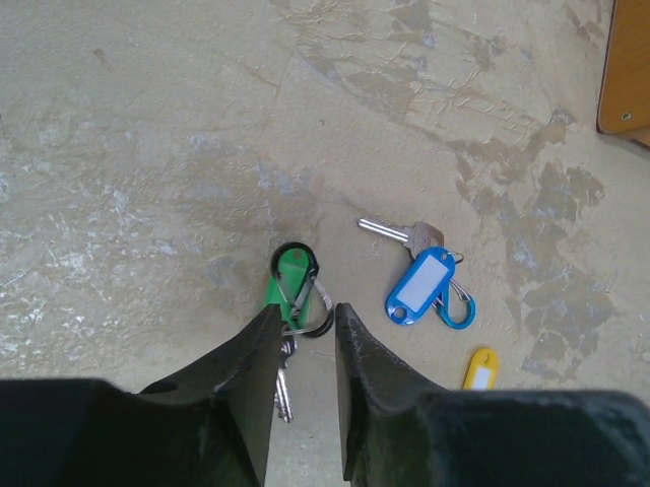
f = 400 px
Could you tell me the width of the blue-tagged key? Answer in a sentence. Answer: The blue-tagged key measures 2.2 cm across.
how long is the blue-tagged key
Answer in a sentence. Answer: The physical length of the blue-tagged key comes to roughly 4.8 cm.
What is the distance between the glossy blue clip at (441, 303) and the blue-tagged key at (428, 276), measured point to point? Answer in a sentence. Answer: The glossy blue clip at (441, 303) and the blue-tagged key at (428, 276) are 2.0 cm apart.
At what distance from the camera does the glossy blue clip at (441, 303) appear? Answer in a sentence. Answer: Measured from the camera, the glossy blue clip at (441, 303) is 22.3 cm away.
